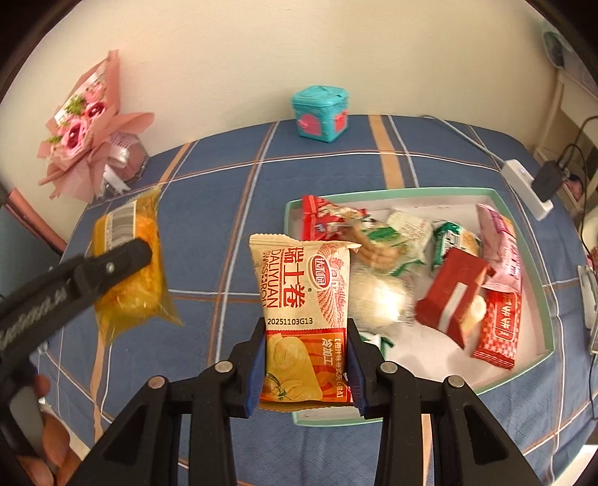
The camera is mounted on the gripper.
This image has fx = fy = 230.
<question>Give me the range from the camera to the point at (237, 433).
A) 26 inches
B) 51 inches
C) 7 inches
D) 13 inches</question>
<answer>C</answer>
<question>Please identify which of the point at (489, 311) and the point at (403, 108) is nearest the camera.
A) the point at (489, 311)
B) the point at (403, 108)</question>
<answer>A</answer>
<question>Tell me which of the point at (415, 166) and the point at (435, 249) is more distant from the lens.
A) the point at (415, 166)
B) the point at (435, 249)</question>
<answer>A</answer>
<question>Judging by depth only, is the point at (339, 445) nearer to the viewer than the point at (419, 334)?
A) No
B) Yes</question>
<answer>B</answer>
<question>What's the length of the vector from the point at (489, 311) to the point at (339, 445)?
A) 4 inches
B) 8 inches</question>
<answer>B</answer>
